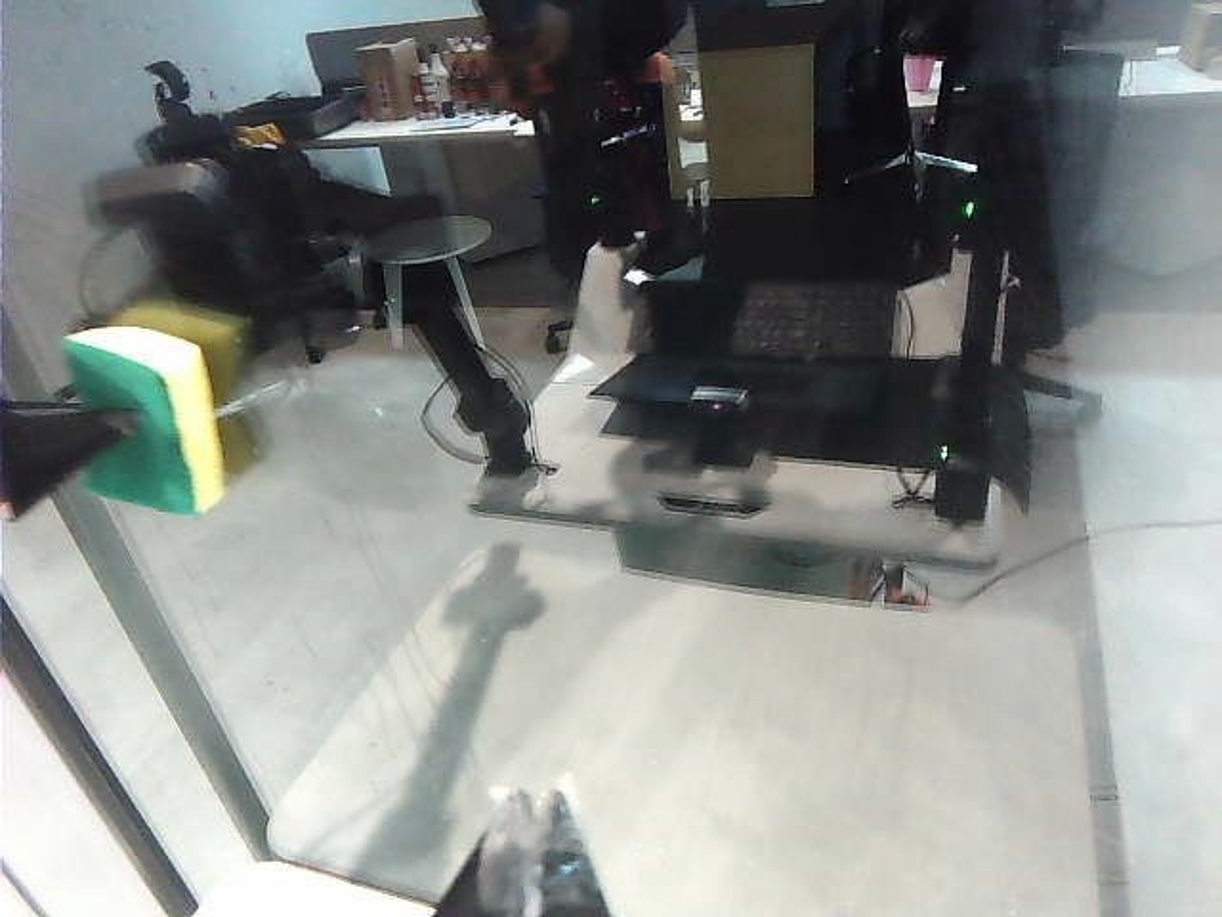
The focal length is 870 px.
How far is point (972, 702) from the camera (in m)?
0.875
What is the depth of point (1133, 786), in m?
0.779
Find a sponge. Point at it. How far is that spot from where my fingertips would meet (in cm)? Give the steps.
Where the fingertips would meet: pixel (540, 793), depth ≈ 9.6 cm
Sponge: pixel (167, 467), depth ≈ 50.6 cm
Ahead = object depth - fingertip depth = 50.6 - 9.6 = 41.0 cm
Right of the fingertips ≈ -25.5 cm
Down from the fingertips ≈ -3.0 cm
Straight-line distance = √(ahead² + right² + down²) = √(41.0² + (-25.5)² + (-3.0)²) = 48.4 cm
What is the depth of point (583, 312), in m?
1.597
